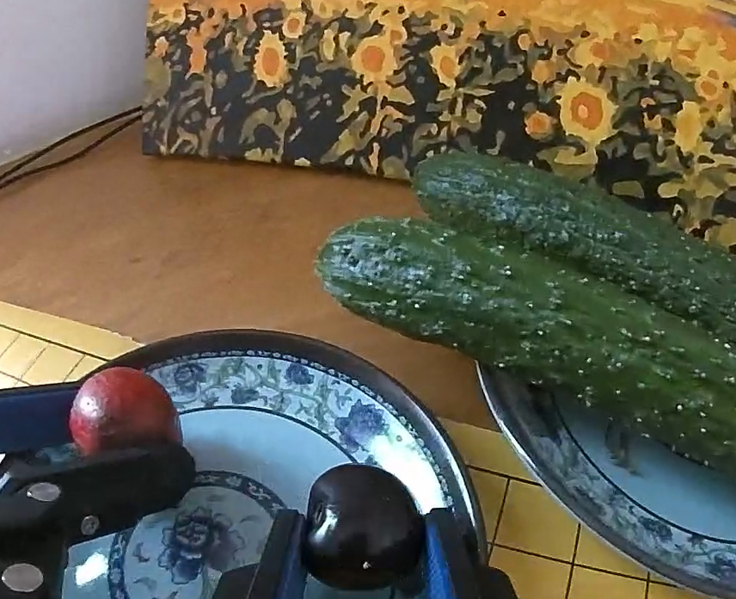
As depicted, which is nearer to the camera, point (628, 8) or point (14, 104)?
point (628, 8)

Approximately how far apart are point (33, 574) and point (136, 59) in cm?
42.5

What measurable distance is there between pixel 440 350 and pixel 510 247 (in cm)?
6.1

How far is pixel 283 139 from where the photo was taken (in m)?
0.30

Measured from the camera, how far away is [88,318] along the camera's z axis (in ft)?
0.70

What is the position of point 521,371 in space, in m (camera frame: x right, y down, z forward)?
(0.040, 0.018, 0.133)

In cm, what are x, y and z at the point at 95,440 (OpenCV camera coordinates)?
(-7.0, 3.4, 11.9)

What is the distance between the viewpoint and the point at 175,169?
0.32 metres

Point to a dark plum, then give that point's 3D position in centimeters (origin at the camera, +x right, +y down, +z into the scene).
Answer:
(364, 538), at (-0.1, 4.8, 10.0)

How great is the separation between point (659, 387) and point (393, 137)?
0.20 meters

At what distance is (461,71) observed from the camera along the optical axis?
24.8cm

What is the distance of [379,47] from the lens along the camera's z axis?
258mm

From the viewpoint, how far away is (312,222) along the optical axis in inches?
10.23

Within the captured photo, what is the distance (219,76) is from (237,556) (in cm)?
27.5

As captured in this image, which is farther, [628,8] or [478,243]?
[628,8]

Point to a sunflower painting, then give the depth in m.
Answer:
(537, 9), 0.223 m

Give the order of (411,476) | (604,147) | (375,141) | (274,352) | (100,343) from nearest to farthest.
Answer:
(411,476), (274,352), (100,343), (604,147), (375,141)

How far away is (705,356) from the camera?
0.11m

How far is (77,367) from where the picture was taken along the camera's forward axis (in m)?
0.18
